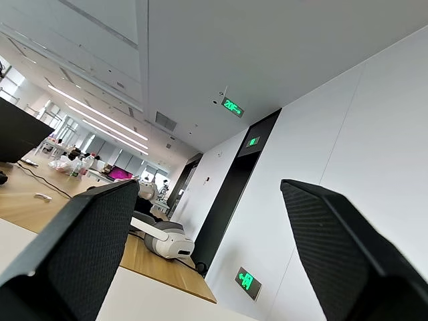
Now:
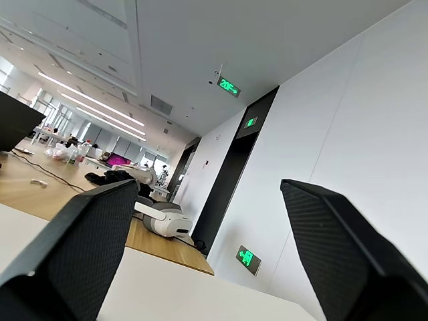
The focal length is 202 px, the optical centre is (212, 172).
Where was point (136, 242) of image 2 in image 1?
[137, 263]
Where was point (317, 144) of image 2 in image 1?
[320, 166]
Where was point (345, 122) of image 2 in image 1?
[347, 147]
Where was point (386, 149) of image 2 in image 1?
[390, 175]
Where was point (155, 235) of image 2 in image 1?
[156, 256]
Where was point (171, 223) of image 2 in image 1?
[173, 244]
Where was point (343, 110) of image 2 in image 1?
[345, 134]
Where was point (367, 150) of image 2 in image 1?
[370, 176]
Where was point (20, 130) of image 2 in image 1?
[27, 142]
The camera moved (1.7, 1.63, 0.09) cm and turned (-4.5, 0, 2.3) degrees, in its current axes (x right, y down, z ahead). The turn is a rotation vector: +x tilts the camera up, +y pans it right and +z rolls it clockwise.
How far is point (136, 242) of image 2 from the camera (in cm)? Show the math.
Same point in image 1: (137, 263)
Lens distortion: small
Without the rotation = (137, 263) rotated by (4.5, 0, -2.3) degrees = (143, 247)
Disparity in x = 143 − 136 = 7 px, too small to triangulate
Depth by eye ≈ 52.5 cm
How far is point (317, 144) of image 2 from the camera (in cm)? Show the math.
Same point in image 1: (320, 166)
Lens distortion: small
Without the rotation = (320, 166) rotated by (4.5, 0, -2.3) degrees = (320, 146)
Disparity in x = 320 − 317 = 3 px, too small to triangulate
Depth by eye ≈ 141.3 cm
